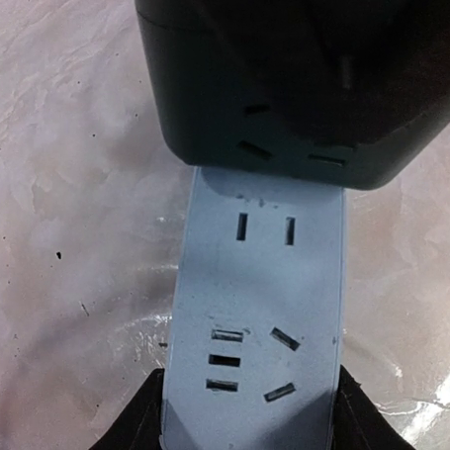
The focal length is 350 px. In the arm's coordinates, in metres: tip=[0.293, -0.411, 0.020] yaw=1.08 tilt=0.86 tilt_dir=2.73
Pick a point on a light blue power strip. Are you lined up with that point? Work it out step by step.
Light blue power strip: at (252, 374)
Where the gripper would land if lowered straight down: (245, 387)
Error right in the picture: about 0.003 m
Error up in the picture: about 0.005 m
Picture right, in the arm's axes = (cos(yaw), sin(yaw)) = (cos(1.08), sin(1.08)) = (0.471, 0.882)
Picture up, in the arm's axes = (-sin(yaw), cos(yaw)) = (-0.882, 0.471)
Move = error right * picture right + error up * picture up = 0.003 * (0.471, 0.882) + 0.005 * (-0.882, 0.471) = (-0.003, 0.005) m
New position = tip + move = (0.293, -0.411) + (-0.003, 0.005) = (0.290, -0.406) m
Length of the move = sqrt((-0.003)^2 + 0.005^2) = 0.006 m
Lined up (within 0.02 m)? 0.006 < 0.02, so yes
